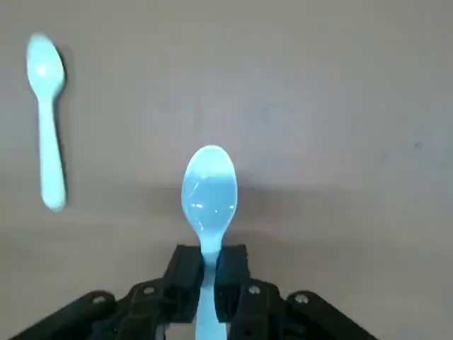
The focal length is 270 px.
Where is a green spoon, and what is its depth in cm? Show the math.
Position in the image: (49, 120)
Edges: (41, 34), (62, 208)
Span in the image = sqrt((62 - 41)^2 + (208 - 34)^2) = 175 px
Real span: about 16.6 cm
Depth = focal length * real span / span in the image = 270 * 16.6 / 175 = 25.6 cm
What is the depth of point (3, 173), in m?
0.263
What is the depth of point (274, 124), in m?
0.258
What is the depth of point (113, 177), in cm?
26.2
